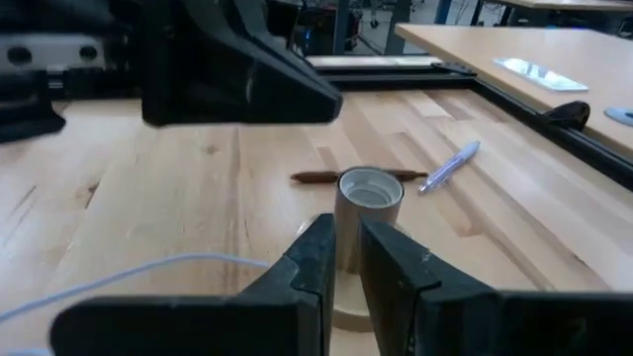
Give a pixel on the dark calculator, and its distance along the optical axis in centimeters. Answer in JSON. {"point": null, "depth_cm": null}
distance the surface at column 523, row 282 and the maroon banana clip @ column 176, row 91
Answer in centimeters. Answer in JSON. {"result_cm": null}
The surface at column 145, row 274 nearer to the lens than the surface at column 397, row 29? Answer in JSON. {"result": true}
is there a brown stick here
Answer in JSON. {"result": true}
